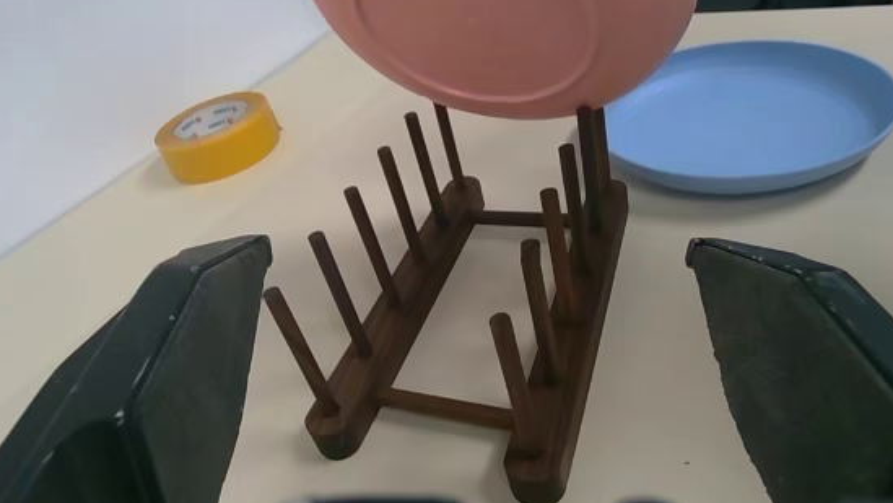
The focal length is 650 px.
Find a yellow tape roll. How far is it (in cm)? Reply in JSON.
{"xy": [222, 135], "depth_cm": 55.8}
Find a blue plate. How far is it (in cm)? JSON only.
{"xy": [734, 118], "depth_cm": 43.9}
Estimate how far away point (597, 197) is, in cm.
34.2
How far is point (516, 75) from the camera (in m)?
0.304
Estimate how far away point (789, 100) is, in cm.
43.9
